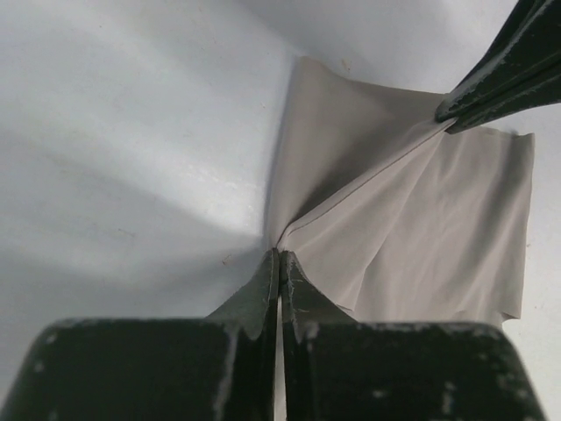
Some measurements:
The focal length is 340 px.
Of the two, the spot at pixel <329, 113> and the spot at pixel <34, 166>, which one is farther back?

spot at pixel <329, 113>

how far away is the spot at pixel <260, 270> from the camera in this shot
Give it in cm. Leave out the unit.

11.3

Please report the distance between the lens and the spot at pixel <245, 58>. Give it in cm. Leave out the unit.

14.0

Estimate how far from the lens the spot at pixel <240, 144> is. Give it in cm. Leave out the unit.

14.4

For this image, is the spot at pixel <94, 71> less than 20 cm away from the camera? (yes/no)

Yes.

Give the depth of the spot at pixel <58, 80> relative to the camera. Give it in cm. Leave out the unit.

11.4

